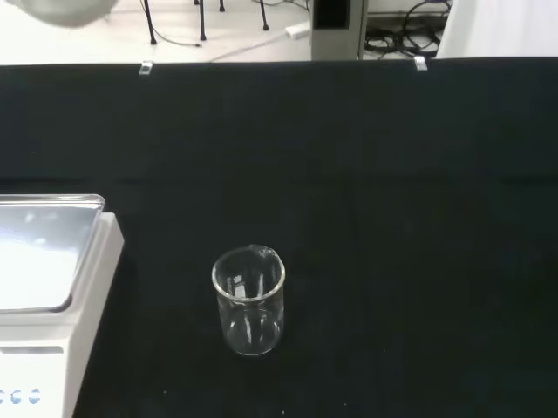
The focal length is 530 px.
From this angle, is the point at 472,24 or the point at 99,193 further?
the point at 472,24

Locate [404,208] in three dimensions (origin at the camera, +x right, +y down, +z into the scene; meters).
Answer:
(0.161, -0.002, 0.701)

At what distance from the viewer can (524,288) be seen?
60.5cm

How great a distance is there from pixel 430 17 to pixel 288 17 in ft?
2.33

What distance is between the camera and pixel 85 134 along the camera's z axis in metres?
0.83

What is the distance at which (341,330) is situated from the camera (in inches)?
22.21

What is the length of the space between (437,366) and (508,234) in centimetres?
22.2

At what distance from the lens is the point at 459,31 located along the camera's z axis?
5.470ft

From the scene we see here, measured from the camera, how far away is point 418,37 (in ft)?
8.30

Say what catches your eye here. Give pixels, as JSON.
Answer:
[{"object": "beaker", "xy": [250, 301]}]

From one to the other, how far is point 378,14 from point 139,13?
1239 millimetres

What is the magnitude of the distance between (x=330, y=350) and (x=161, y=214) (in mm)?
290

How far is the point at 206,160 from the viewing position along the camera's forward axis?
2.552 feet

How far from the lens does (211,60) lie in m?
2.45

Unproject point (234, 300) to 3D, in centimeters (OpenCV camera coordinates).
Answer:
(-4.3, 8.2, 48.2)

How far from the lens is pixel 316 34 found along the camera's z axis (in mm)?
2156

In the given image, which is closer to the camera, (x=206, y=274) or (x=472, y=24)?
(x=206, y=274)

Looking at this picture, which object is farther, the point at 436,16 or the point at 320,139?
the point at 436,16
